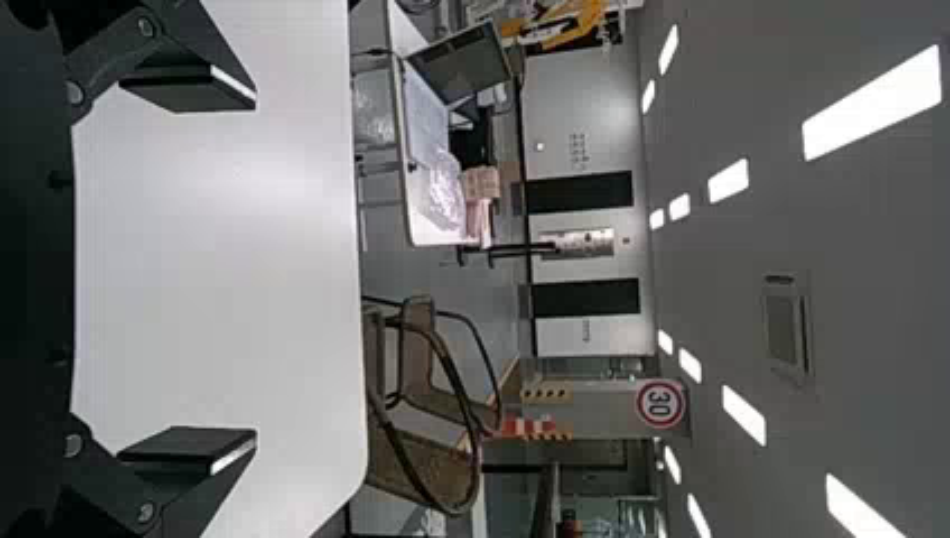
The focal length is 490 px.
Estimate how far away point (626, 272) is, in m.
8.90
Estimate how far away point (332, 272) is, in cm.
56.1
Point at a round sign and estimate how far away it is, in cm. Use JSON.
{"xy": [662, 400], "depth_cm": 454.9}
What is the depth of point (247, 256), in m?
0.42
